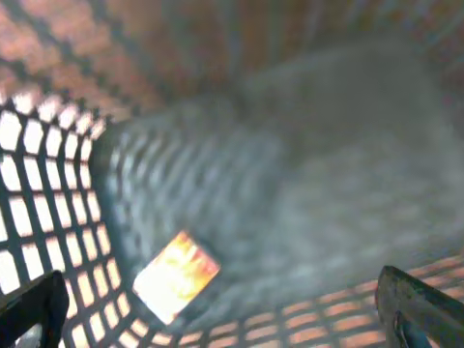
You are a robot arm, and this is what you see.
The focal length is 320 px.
How far past the fingertips, in the pointing direction, is the orange packet at <175, 275>? A rough figure will do. Approx. 16 centimeters
Compared with the jaws, is the orange packet at <175, 275> on the left or the right? Left
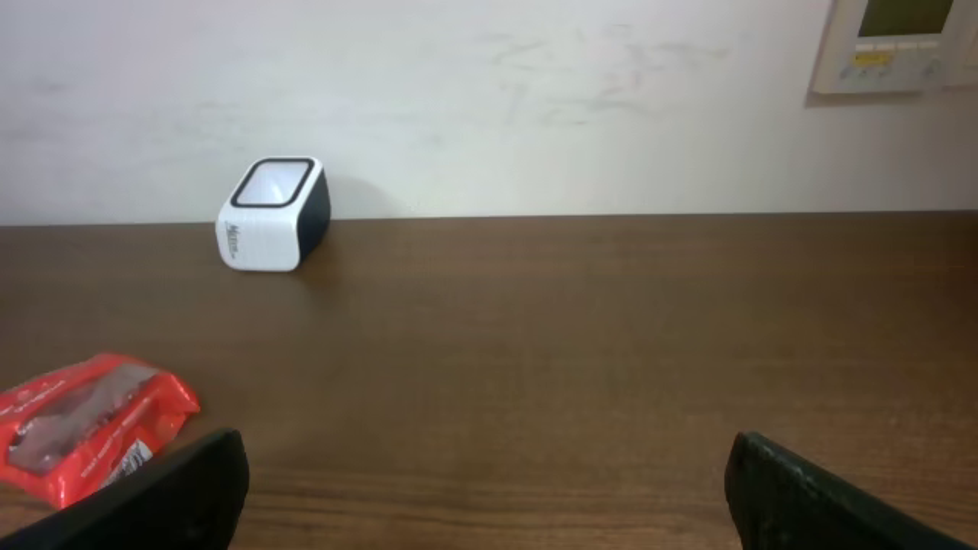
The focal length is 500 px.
How far past the fingertips, in the pointing direction, is the red snack packet at <89, 425>? A rough figure will do. Approx. 15 centimeters
Compared with the jaws, is the red snack packet at <89, 425> on the left or the right? Left
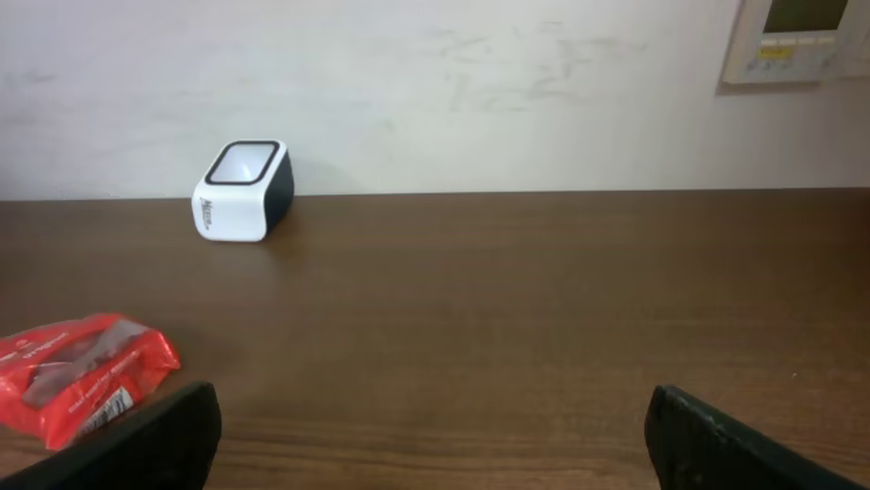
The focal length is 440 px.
How far past the fingertips, in the pointing direction, is the packet at <82, 374>? A rough figure will do. Approx. 15 centimeters
Compared with the jaws, is the packet at <82, 374> on the left or the right? Left
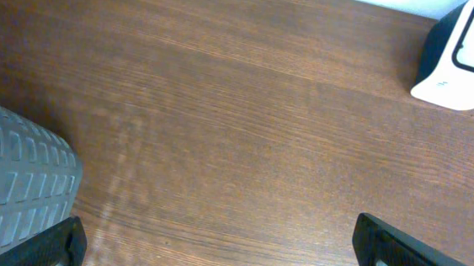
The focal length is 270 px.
How far past the fingertips, in the pointing direction, is the grey ribbed basket at <2, 183>? A rough figure will do. Approx. 10 centimeters
Compared with the jaws, is the grey ribbed basket at <2, 183> on the left or the right? Left
